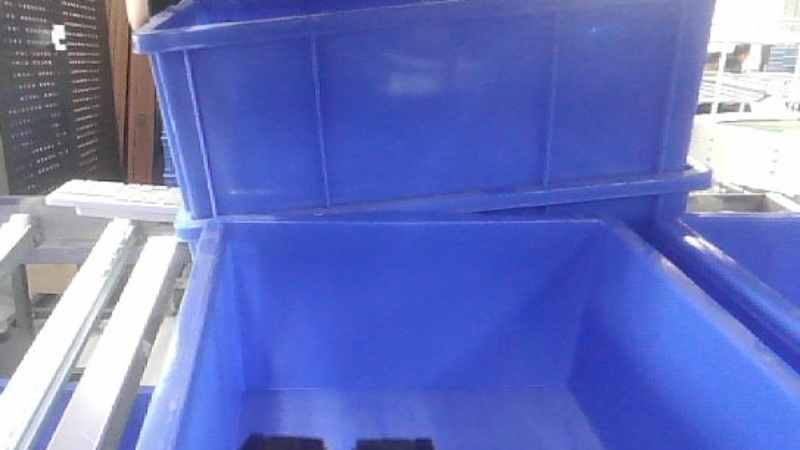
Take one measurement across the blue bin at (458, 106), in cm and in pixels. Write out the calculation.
Actual span: about 43.0 cm
Edges: (162, 106), (694, 106)
Apparent span = 694 - 162 = 532 px
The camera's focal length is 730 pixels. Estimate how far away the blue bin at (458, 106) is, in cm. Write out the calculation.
Distance = focal length * actual span / apparent span = 730 * 43.0 / 532 = 59.0 cm
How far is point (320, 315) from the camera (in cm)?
63.7
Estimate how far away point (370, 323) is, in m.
0.643
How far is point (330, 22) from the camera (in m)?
0.546
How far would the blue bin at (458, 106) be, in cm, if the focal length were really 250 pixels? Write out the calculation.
Distance = focal length * actual span / apparent span = 250 * 43.0 / 532 = 20.2 cm
